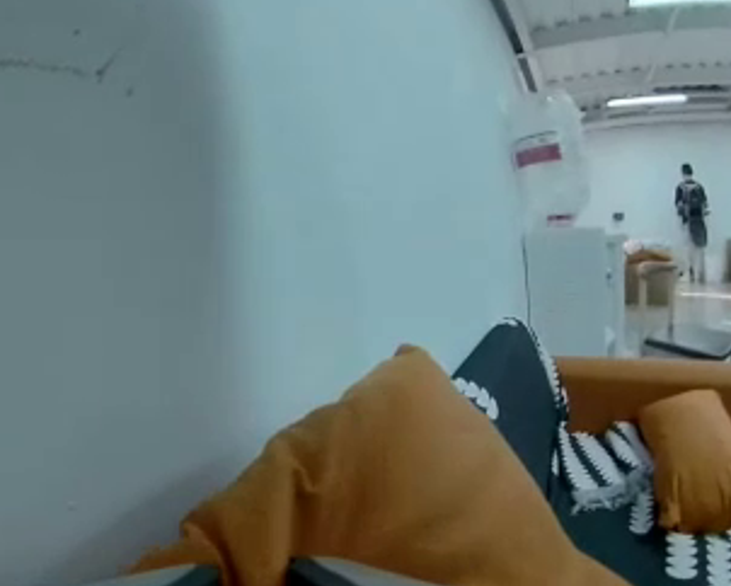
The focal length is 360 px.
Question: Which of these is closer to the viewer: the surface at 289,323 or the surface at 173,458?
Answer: The surface at 173,458.

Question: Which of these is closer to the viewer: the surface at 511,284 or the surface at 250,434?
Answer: The surface at 250,434.

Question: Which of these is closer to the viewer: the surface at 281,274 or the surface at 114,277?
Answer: The surface at 114,277.

